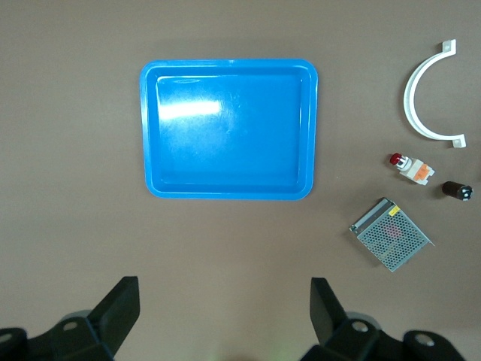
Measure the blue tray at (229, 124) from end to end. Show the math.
Physical size ≈ 33.1 cm
Opposite edges: (143, 129), (314, 129)
Size in pixels = 314 − 143 = 171 px
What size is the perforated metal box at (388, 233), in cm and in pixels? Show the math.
Physical size ≈ 12.4 cm
Opposite edges: (368, 211), (410, 257)
Size in pixels = √((410 − 368)² + (257 − 211)²) = 62 px
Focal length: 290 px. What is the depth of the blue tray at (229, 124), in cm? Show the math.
Depth = focal length × physical size / size in pixels = 290 × 33.1 / 171 = 56.1 cm
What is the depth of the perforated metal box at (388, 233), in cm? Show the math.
Depth = focal length × physical size / size in pixels = 290 × 12.4 / 62 = 58.0 cm
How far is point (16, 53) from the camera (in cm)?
57.2
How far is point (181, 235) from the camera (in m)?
0.633
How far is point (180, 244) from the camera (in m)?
0.637
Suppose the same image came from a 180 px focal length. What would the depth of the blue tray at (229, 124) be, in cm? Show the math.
Depth = focal length × physical size / size in pixels = 180 × 33.1 / 171 = 34.8 cm
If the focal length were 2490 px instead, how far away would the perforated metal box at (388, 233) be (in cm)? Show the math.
Depth = focal length × physical size / size in pixels = 2490 × 12.4 / 62 = 498.0 cm
